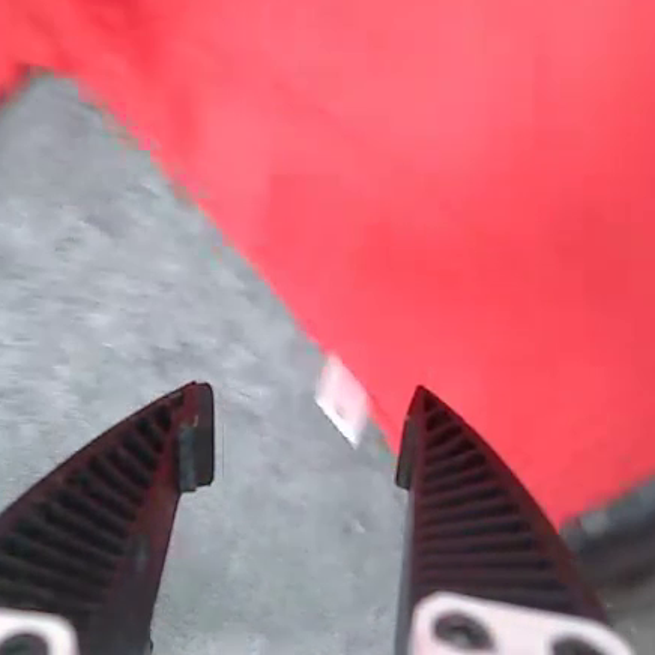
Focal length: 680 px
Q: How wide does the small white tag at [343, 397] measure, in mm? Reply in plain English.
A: My estimate is 14 mm.
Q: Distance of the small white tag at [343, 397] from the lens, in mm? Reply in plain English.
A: The small white tag at [343, 397] sits about 200 mm away.
